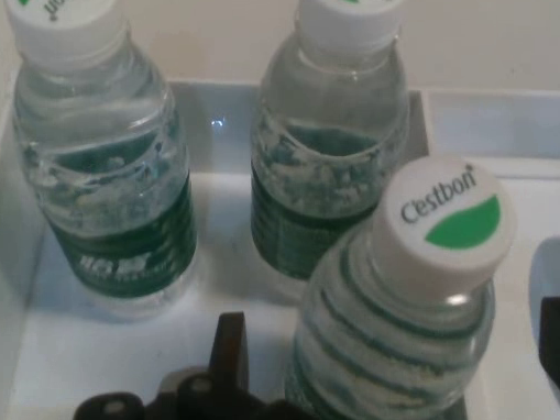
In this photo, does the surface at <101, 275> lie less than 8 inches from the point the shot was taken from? nope
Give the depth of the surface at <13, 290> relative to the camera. roughly 12.1 inches
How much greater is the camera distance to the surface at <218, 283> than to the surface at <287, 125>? roughly 4.5 inches
